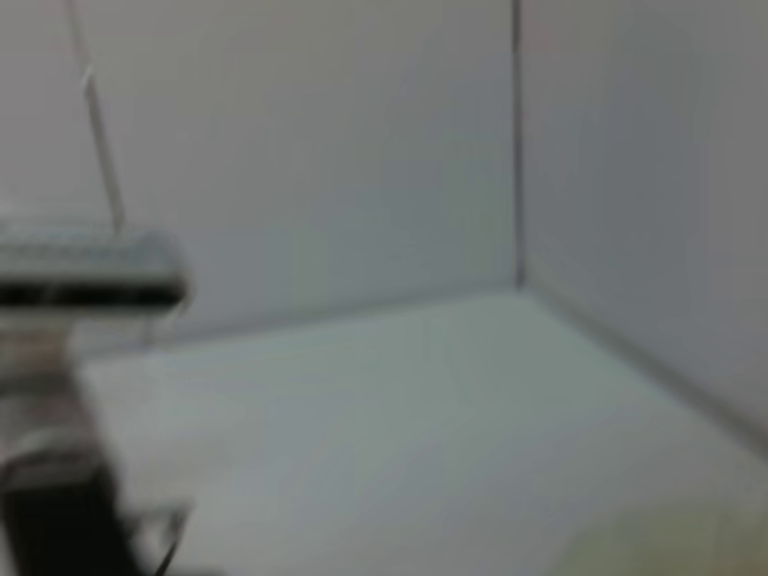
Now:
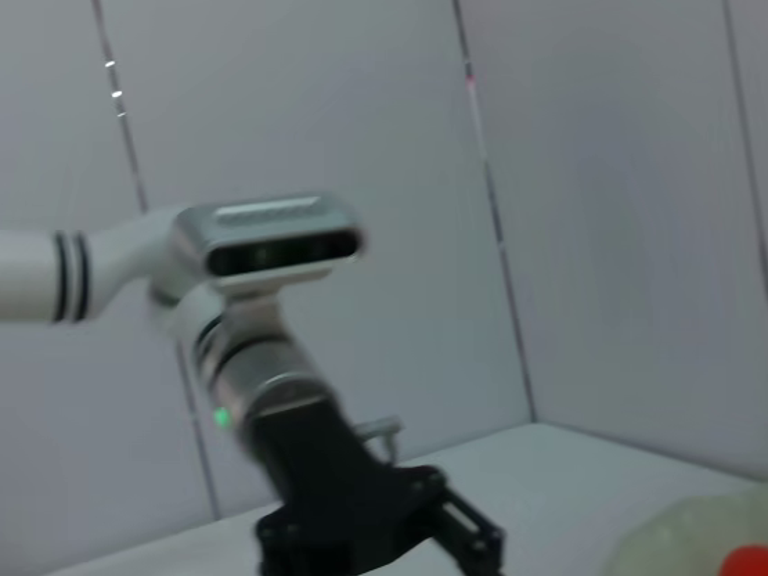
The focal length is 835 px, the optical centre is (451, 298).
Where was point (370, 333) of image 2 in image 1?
[343, 165]
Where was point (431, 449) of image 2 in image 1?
[399, 301]
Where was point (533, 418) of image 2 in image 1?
[520, 274]
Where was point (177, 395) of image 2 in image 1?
[105, 213]
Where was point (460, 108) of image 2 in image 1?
out of view
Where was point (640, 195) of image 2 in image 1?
[696, 73]
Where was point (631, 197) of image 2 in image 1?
[685, 71]
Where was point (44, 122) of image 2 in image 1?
out of view
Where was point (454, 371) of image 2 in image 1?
[438, 220]
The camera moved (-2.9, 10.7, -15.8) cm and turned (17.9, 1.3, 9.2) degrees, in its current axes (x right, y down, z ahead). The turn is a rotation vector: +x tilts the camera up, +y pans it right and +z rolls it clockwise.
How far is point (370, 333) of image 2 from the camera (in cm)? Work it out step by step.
Match in image 1: (343, 165)
Lens distortion: small
Without the rotation = (343, 165) rotated by (-17.9, -1.3, -9.2) degrees = (324, 448)
Parallax in y = 448 − 333 = 115 px
Pixels from centre = 448 − 298 = 150 px
Depth = (focal length × move down − pixels from centre × move ahead) ÷ parallax = (835 × 10.7 − 150 × (-15.8)) ÷ 115 = (8934.5 − (-2370)) ÷ 115 = 11304.5 ÷ 115 = 98.3 cm
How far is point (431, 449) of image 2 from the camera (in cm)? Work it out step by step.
Match in image 1: (399, 301)
Lens distortion: small
Without the rotation = (399, 301) rotated by (-17.9, -1.3, -9.2) degrees = (400, 581)
Parallax in y = 581 − 449 = 132 px
Pixels from centre = 581 − 298 = 283 px
Depth = (focal length × move down − pixels from centre × move ahead) ÷ parallax = (835 × 10.7 − 283 × (-15.8)) ÷ 132 = (8934.5 − (-4471.4)) ÷ 132 = 13405.9 ÷ 132 = 101.6 cm
